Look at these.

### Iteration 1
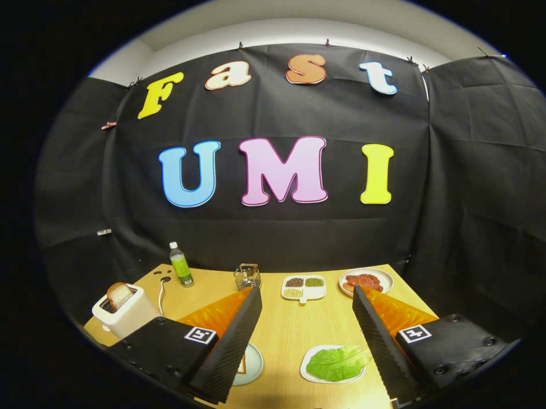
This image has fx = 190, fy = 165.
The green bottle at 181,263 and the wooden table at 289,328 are four hundred eighty-six millimetres apart.

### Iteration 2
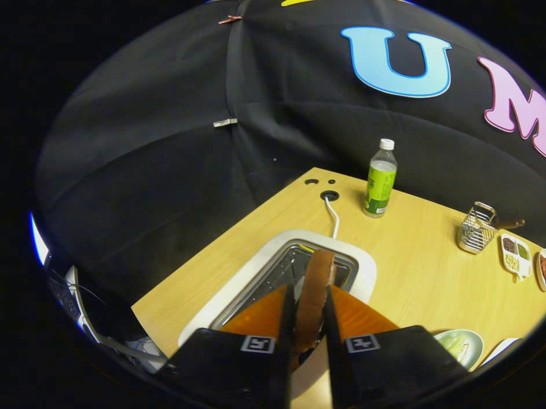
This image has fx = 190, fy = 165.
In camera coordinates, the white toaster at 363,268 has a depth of one hundred forty-four millimetres.

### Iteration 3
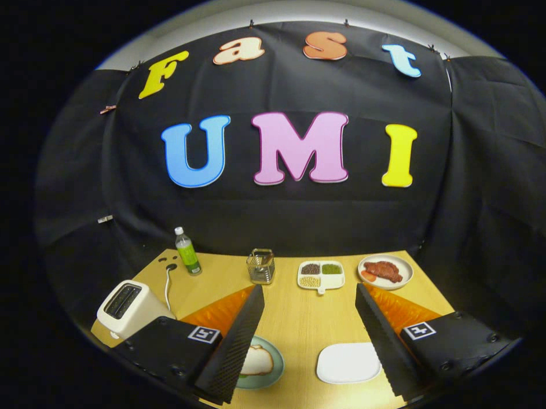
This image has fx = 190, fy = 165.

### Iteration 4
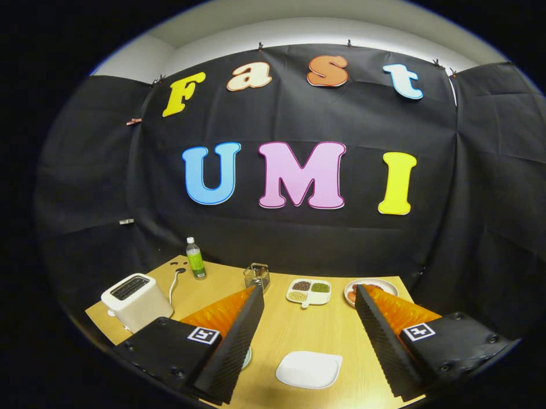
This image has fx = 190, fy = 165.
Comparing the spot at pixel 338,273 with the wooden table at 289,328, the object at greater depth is the spot at pixel 338,273.
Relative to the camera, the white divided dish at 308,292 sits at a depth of six hundred twenty-three millimetres.
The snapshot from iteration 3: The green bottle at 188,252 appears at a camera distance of six hundred thirty-eight millimetres.
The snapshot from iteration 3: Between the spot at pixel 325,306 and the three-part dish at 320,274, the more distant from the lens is the three-part dish at 320,274.
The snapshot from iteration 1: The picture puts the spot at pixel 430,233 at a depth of seven hundred fourteen millimetres.
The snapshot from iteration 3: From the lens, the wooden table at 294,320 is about four hundred twenty-three millimetres away.
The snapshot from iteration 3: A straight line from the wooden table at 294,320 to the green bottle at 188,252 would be four hundred fifty-four millimetres long.
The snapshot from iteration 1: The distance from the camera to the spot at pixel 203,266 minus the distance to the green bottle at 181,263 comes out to two hundred twenty-four millimetres.
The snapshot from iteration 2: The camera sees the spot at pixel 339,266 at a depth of one hundred sixty-three millimetres.
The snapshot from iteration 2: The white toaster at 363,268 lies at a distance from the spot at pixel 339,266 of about twenty-five millimetres.
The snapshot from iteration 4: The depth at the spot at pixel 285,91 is seven hundred forty-four millimetres.
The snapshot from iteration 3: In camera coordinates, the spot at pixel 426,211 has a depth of seven hundred ten millimetres.
